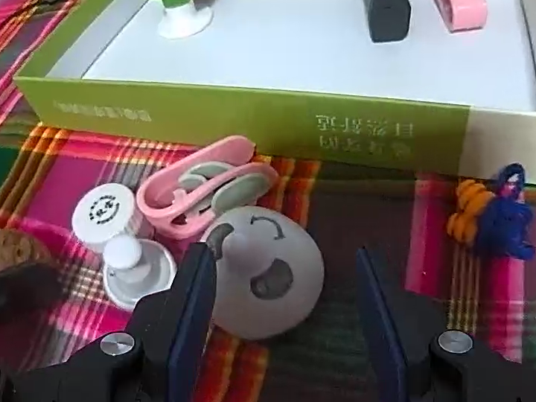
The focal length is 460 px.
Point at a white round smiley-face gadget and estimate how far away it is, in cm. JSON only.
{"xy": [265, 281], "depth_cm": 12.5}
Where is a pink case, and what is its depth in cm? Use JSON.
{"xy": [458, 1], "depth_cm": 19.5}
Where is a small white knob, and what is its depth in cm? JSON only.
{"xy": [134, 271], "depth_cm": 13.2}
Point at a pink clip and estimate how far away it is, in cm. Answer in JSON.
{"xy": [202, 196], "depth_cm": 15.4}
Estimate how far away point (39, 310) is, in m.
0.139
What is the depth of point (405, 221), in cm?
15.0
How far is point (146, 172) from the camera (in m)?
0.188
